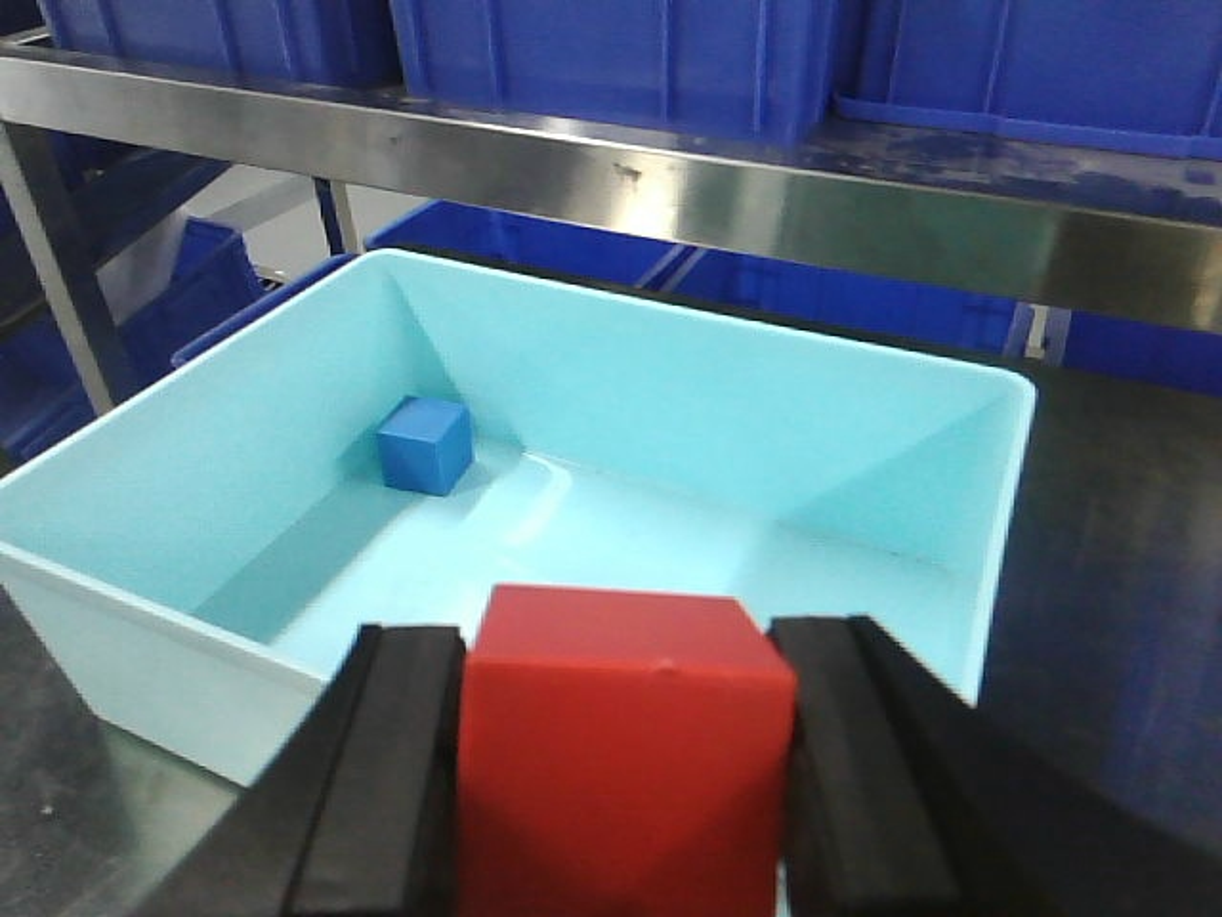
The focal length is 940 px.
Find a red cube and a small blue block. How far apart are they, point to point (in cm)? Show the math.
Red cube: pixel (627, 736), depth ~ 9.4 cm
Small blue block: pixel (422, 442), depth ~ 45.4 cm
Offset in the image plane ~ 9.5 cm
Depth offset = 45.4 - 9.4 = 36.0 cm
Total distance = sqrt(offset in the image plane**2 + depth offset**2) = sqrt(9.5**2 + 36.0**2) = 37.2 cm
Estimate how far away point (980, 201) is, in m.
0.53
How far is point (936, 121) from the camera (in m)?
0.68
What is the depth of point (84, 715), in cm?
37.2
